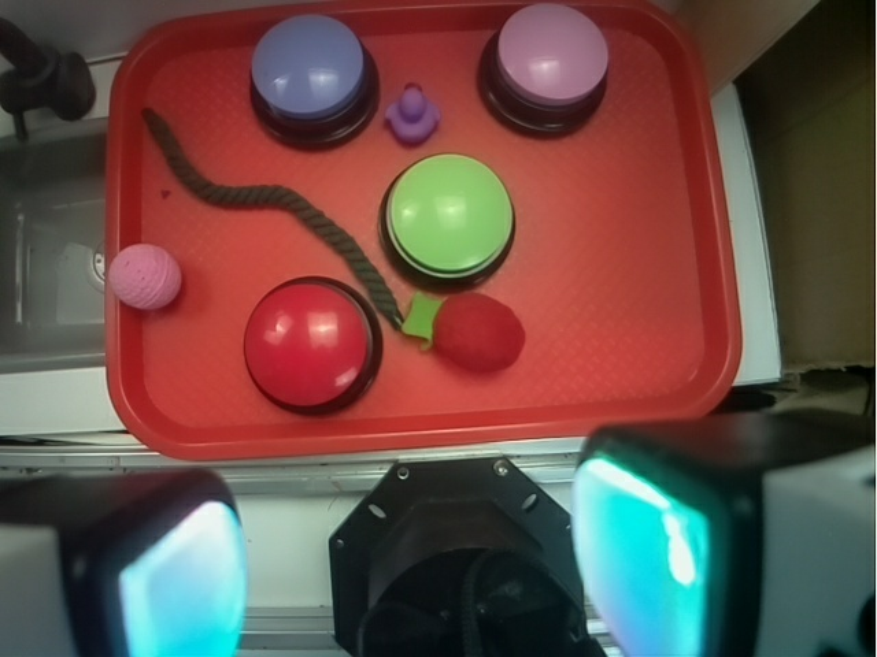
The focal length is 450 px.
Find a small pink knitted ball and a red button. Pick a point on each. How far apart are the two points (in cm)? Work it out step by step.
Small pink knitted ball: at (145, 278), depth ≈ 25.6 cm
Red button: at (311, 341), depth ≈ 25.3 cm
Gap across the image ≈ 10.5 cm
Depth gap = 25.6 - 25.3 = 0.3 cm
Distance = sqrt(gap across the image^2 + depth gap^2) = sqrt(10.5^2 + 0.3^2) = 10.5 cm
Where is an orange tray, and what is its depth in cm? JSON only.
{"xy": [617, 274], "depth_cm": 29.7}
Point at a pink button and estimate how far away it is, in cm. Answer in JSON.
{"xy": [551, 58], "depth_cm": 27.4}
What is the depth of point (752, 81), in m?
0.301
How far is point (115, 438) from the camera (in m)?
0.290
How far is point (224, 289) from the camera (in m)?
0.292
